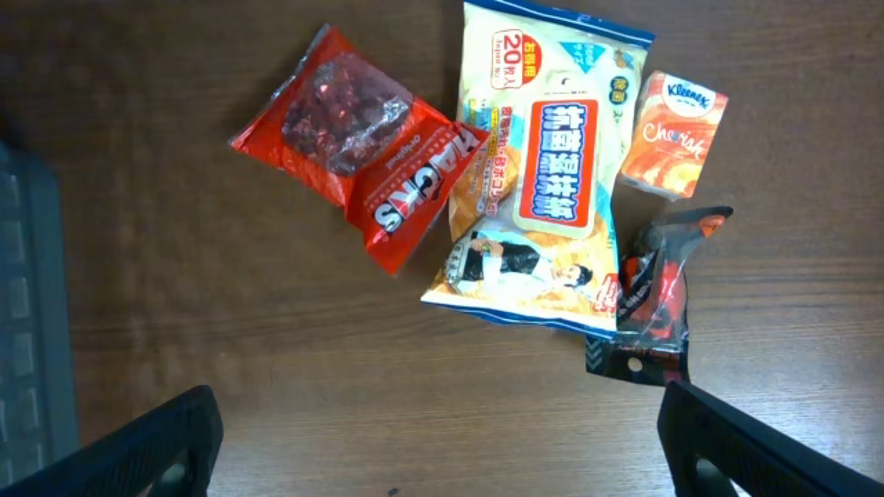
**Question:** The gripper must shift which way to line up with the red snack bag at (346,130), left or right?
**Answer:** Left, that's it.

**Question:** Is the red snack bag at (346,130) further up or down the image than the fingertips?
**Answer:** In the image, the red snack bag at (346,130) appears further up.

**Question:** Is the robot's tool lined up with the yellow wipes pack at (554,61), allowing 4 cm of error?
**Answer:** No

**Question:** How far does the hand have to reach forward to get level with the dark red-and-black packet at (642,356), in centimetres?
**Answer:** The dark red-and-black packet at (642,356) is 18.3 cm ahead.

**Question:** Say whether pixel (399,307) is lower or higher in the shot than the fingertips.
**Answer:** Pixel (399,307) is higher in the shot.

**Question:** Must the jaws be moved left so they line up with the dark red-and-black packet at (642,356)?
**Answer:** No

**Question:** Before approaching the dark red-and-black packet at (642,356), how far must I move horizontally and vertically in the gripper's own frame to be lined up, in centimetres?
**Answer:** The in-plane displacement from the gripper axis to the dark red-and-black packet at (642,356) amounts to 14.4 cm to the right and 13.7 cm down.

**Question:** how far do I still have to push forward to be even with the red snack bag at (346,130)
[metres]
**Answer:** I'd say 0.233 m.

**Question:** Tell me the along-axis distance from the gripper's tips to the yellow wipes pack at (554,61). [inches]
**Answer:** Close to 9.8 in.

